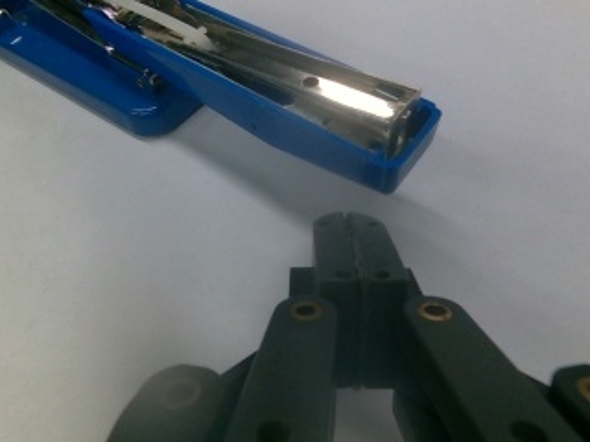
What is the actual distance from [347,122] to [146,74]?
0.08 meters

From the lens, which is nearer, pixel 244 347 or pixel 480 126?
pixel 244 347

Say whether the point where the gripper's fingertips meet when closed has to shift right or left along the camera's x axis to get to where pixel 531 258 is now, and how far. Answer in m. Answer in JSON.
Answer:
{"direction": "right", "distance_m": 0.056}

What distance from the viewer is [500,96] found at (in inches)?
5.77

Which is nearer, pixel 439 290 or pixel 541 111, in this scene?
pixel 439 290

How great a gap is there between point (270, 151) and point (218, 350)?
0.219 ft

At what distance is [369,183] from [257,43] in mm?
52

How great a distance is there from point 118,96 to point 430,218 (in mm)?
112

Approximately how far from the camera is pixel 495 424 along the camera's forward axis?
0.146 ft

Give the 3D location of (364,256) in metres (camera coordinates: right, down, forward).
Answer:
(0.014, 0.007, 0.080)

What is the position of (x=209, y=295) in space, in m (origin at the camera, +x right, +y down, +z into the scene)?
(-0.024, 0.021, 0.113)

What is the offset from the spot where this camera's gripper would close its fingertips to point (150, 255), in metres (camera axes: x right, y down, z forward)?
(-0.056, 0.004, 0.008)

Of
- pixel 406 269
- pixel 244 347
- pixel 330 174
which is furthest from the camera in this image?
pixel 330 174

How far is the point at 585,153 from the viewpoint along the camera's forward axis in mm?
132

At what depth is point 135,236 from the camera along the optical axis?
0.12 m

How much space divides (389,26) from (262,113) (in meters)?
0.10

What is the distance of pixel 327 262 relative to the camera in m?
0.08

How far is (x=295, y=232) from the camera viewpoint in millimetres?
121

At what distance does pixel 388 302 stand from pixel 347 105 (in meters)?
0.05

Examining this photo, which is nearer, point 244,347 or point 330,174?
point 244,347

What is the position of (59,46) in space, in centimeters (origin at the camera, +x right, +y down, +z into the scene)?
(-8.8, -6.6, 15.3)

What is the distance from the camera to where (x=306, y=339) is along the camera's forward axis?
0.201ft

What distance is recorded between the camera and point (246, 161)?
0.446 ft

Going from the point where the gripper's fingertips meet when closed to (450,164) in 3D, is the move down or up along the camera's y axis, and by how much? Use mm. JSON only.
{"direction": "up", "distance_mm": 25}

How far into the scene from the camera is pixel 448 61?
0.517ft

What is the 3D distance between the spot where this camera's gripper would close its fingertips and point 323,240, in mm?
26

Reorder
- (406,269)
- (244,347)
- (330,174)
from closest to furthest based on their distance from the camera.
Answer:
(406,269) → (244,347) → (330,174)
